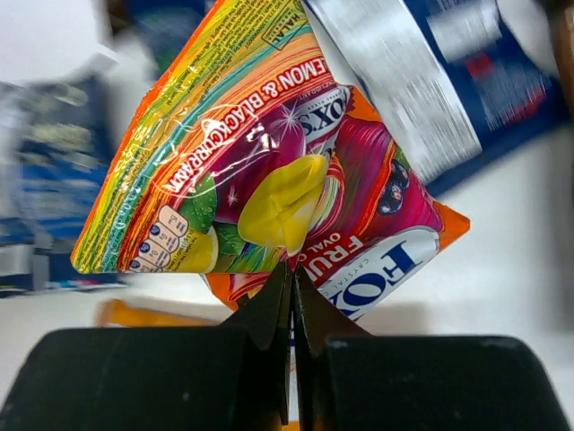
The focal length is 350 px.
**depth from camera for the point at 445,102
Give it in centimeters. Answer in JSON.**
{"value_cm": 24.9}

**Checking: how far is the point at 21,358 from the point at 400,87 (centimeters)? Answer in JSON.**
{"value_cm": 41.2}

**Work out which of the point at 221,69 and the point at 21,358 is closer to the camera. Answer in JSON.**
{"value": "point at 221,69"}

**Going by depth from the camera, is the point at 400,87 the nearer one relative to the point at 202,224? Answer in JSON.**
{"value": false}

